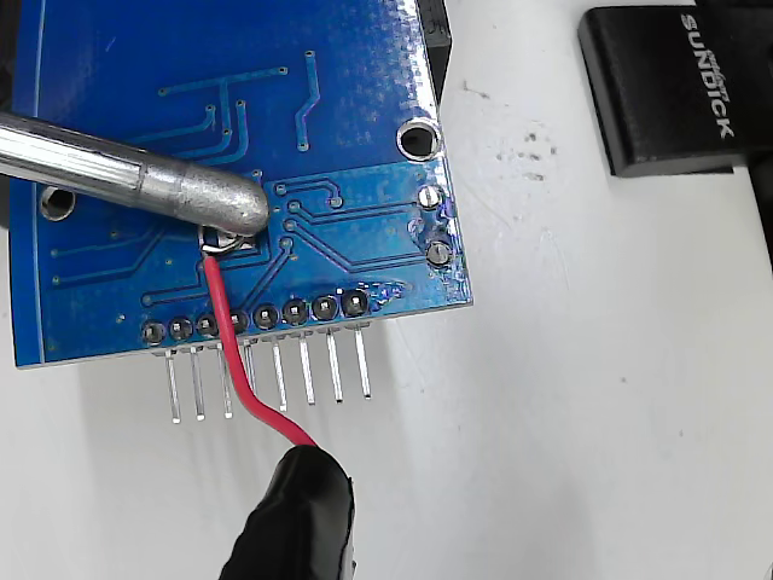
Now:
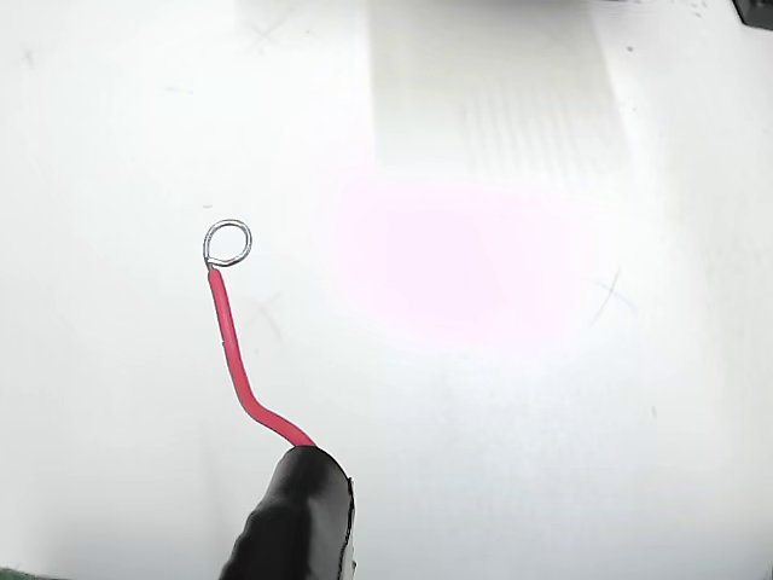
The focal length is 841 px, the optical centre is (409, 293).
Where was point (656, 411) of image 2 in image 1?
out of view
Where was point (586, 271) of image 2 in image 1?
out of view
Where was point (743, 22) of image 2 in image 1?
[613, 174]
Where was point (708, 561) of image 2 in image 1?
out of view
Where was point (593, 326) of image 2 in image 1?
out of view
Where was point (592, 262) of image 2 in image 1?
out of view
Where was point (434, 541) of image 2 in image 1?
out of view
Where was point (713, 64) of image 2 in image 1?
[556, 272]
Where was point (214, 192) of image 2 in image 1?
out of view
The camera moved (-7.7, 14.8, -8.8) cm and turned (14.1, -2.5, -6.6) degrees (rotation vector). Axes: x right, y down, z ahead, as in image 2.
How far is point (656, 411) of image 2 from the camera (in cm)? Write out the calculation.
Same point in image 1: out of view, so can't triangulate
Estimated depth ≈ 24.5 cm
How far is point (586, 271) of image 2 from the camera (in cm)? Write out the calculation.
Same point in image 1: out of view, so can't triangulate
Estimated depth ≈ 26.5 cm
